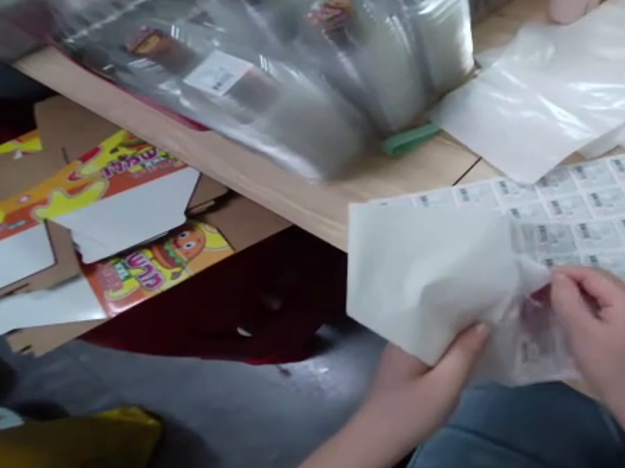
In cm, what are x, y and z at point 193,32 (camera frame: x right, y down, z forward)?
(-9.1, -21.1, 36.4)

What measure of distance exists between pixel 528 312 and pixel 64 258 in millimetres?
564

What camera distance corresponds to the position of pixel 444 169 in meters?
0.41

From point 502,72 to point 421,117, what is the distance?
11.6 cm

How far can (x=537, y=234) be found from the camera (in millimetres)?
352

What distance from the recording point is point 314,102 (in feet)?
1.14

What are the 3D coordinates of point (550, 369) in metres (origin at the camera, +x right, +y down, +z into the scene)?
(0.182, 0.142, 0.325)

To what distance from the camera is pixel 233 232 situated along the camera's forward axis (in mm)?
614

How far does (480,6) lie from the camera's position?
448mm

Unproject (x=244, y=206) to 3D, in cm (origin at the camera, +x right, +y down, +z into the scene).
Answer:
(-8.1, -5.1, 63.2)

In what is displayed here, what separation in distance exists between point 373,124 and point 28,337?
1.716 feet

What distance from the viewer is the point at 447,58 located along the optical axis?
0.42 meters

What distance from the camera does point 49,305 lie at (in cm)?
67.0

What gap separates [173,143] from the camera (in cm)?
53.5

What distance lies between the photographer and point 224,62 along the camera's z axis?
31.8 cm
